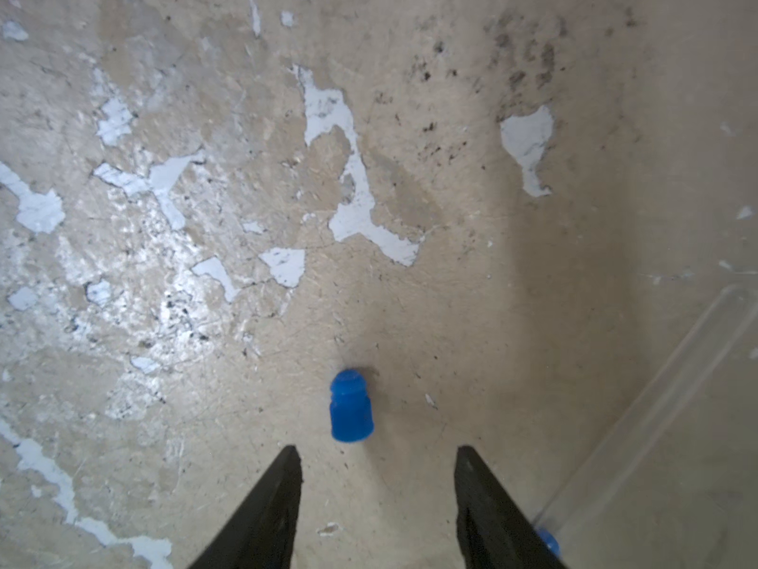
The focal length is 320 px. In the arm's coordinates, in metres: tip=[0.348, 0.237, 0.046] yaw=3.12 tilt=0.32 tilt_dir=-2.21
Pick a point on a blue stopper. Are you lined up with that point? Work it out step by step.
Blue stopper: pixel (352, 408)
Going straight down, the gripper lands at: (368, 421)
Gap right in the picture ≈ -0.006 m
Gap up in the picture ≈ 0.005 m
Picture right, in the arm's axes = (cos(yaw), sin(yaw)) = (cos(3.12), sin(3.12)) = (-1.000, 0.022)
Picture up, in the arm's axes = (-sin(yaw), cos(yaw)) = (-0.022, -1.000)
Move = gap right × picture right + gap up × picture up = -0.006 × (-1.000, 0.022) + 0.005 × (-0.022, -1.000) = (0.006, -0.005) m
Goal = tip + move = (0.348, 0.237) + (0.006, -0.005) = (0.354, 0.232) m
Length of the move = √(0.006² + (-0.005)²) = 0.008 m
Lined up (within 0.02 m)? 0.008 < 0.02, so yes
